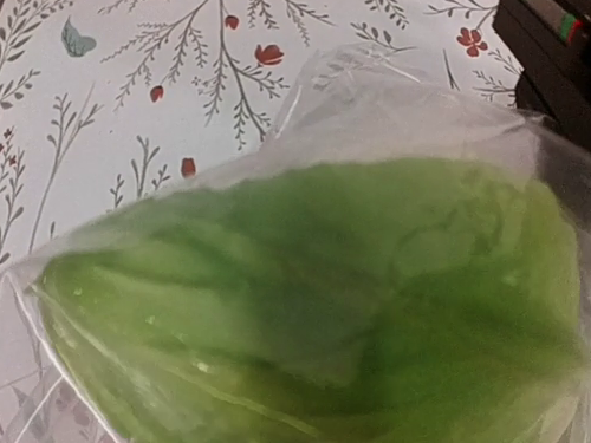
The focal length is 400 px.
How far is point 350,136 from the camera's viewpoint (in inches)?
6.07

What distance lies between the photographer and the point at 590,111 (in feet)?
0.197

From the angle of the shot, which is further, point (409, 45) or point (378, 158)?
point (409, 45)

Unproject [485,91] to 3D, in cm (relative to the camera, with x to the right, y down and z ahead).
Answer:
(9.0, -6.3, 17.2)

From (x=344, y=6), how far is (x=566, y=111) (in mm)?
137

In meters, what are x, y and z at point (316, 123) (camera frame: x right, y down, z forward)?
(0.008, -0.039, 0.156)

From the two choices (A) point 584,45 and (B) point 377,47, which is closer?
(A) point 584,45

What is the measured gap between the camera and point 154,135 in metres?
0.148

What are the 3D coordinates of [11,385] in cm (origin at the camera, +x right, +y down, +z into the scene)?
(-11.0, 6.1, 12.0)

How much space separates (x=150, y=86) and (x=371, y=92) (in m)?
0.092

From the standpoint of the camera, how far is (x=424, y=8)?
180mm

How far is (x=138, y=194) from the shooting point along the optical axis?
0.467 feet

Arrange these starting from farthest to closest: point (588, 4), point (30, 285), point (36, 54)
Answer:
point (36, 54), point (30, 285), point (588, 4)

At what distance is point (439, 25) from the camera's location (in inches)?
7.03

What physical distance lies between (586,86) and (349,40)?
0.124 m

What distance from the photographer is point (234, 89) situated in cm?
15.6

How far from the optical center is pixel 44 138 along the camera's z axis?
5.60 inches

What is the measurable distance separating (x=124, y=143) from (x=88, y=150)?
1.6cm

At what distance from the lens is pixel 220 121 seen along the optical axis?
153 mm

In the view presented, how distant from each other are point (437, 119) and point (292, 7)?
84mm

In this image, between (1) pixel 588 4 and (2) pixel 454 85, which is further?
(2) pixel 454 85

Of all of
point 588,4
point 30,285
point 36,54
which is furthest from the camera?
point 36,54

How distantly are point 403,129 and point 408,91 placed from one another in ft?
0.072
